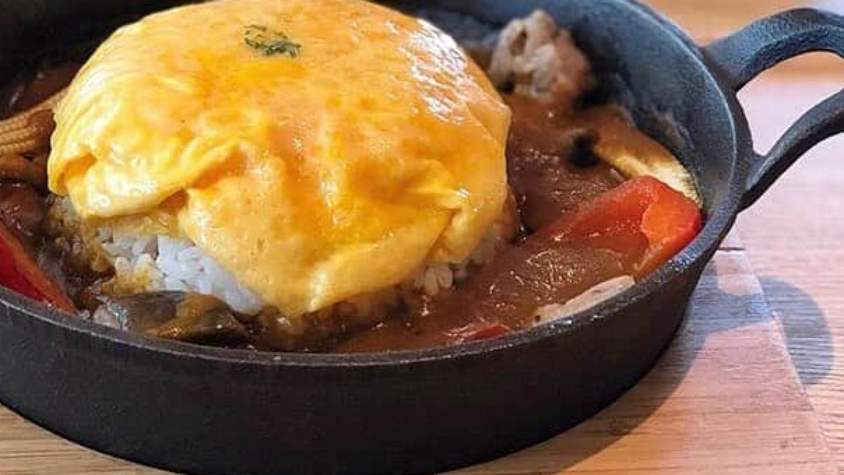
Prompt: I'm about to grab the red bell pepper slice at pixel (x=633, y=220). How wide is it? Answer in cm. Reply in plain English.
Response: 2.5 cm wide.

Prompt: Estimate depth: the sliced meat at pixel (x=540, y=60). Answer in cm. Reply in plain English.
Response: Roughly 63.4 cm.

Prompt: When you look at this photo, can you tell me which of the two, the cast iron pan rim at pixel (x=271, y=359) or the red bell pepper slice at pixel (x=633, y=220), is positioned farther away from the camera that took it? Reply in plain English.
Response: The red bell pepper slice is more distant.

